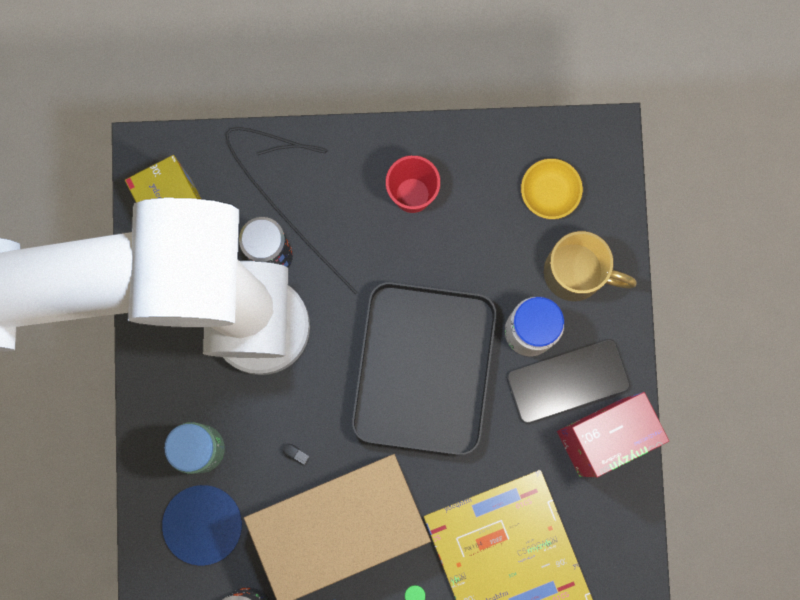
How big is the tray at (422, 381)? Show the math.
Physical span ≈ 20.1 cm
Opposite edges: (413, 448), (435, 288)
Apparent span = sqrt((435 - 413)^2 + (448 - 288)^2) = 162 px
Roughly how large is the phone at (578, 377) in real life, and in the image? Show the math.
Physical span ≈ 14.3 cm
Opposite edges: (513, 398), (622, 363)
Apparent span = sqrt((622 - 513)^2 + (398 - 363)^2) = 114 px
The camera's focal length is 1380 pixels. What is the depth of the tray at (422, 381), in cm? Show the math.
Depth = focal length * physical span / apparent span = 1380 * 20.1 / 162 = 171.2 cm
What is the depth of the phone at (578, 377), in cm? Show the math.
Depth = focal length * physical span / apparent span = 1380 * 14.3 / 114 = 173.1 cm
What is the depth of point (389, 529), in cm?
161.5
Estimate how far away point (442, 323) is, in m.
1.735
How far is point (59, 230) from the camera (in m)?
2.657
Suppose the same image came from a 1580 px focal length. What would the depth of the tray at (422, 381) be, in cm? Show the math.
Depth = focal length * physical span / apparent span = 1580 * 20.1 / 162 = 196.0 cm
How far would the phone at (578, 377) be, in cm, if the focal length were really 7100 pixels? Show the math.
Depth = focal length * physical span / apparent span = 7100 * 14.3 / 114 = 890.6 cm
